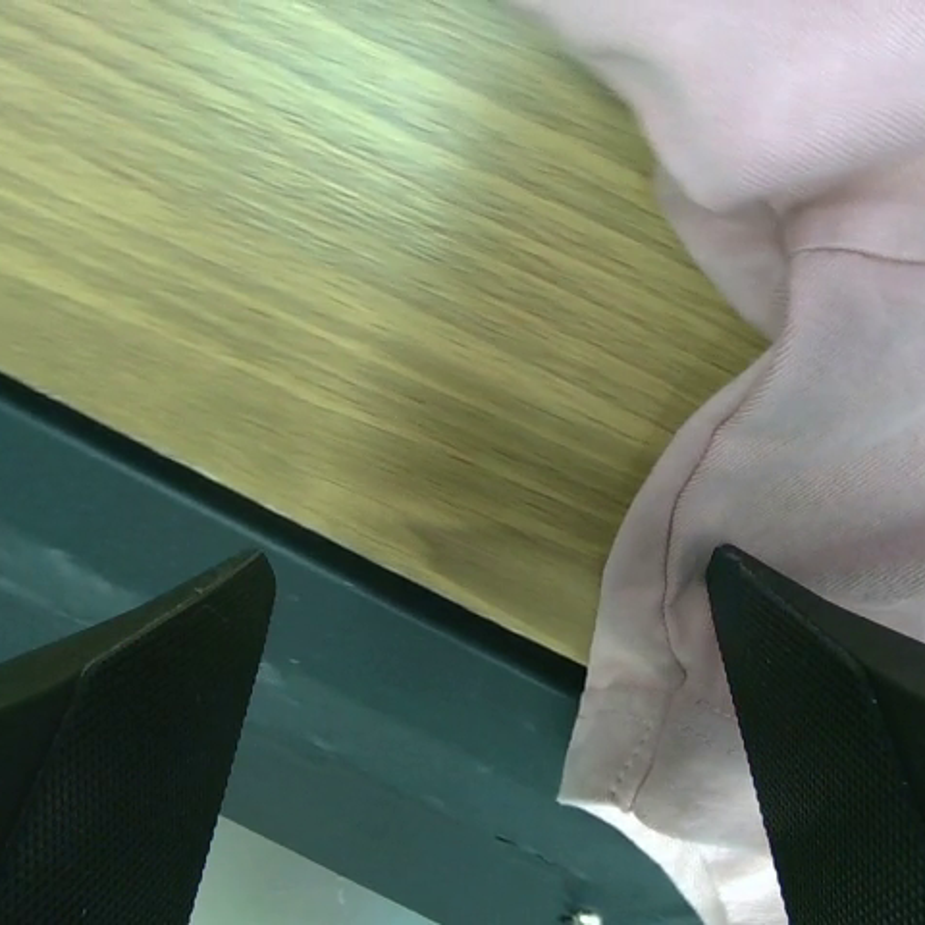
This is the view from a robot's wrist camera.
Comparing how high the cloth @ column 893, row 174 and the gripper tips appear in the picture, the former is higher.
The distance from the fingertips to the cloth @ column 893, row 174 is 95 millimetres.
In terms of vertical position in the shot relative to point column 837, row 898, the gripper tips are further up.
